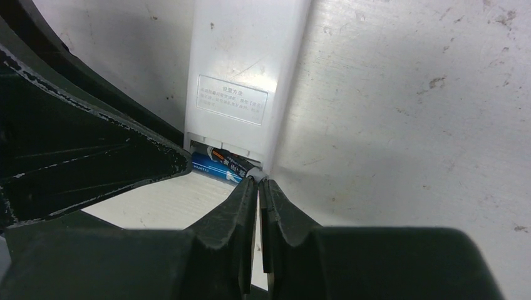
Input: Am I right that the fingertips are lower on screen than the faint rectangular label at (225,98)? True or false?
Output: True.
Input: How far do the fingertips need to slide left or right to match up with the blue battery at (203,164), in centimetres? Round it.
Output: Something like 3 cm left.
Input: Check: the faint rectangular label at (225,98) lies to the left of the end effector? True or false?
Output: true
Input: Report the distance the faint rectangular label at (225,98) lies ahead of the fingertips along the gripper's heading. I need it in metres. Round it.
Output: Still 0.03 m.
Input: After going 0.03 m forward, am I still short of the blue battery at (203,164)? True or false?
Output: false
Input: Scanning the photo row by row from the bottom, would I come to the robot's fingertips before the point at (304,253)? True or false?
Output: False.
